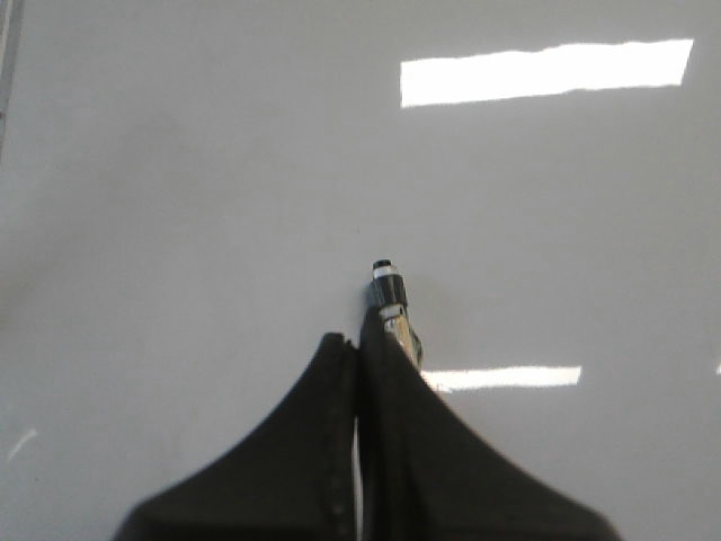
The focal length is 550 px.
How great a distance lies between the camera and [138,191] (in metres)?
0.428

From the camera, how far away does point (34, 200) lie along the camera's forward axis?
0.426m

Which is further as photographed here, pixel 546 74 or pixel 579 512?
pixel 546 74

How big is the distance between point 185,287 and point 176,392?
0.074 meters

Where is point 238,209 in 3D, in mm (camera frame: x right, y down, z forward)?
(-94, -28, 423)

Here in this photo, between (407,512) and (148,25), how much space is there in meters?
0.496

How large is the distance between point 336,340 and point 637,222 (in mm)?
371

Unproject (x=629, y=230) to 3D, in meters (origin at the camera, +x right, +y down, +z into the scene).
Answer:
(0.200, -0.011, 0.416)

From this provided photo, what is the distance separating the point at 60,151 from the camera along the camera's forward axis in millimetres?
438

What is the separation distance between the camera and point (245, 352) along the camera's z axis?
15.27 inches

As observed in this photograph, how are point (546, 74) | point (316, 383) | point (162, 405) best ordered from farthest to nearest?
1. point (546, 74)
2. point (162, 405)
3. point (316, 383)

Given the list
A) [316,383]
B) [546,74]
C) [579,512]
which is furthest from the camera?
[546,74]

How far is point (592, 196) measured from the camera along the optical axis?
1.393ft

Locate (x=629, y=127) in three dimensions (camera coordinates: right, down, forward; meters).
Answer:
(0.213, -0.094, 0.443)

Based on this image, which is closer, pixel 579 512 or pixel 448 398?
pixel 579 512

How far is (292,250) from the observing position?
41.2 centimetres

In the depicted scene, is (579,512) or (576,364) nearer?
(579,512)

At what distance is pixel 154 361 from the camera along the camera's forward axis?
0.386m

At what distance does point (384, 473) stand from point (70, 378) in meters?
0.373

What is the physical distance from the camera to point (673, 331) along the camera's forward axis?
0.390 meters

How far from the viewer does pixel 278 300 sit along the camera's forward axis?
0.400m

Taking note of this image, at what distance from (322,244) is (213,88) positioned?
16.3 cm

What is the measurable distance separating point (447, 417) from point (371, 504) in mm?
22
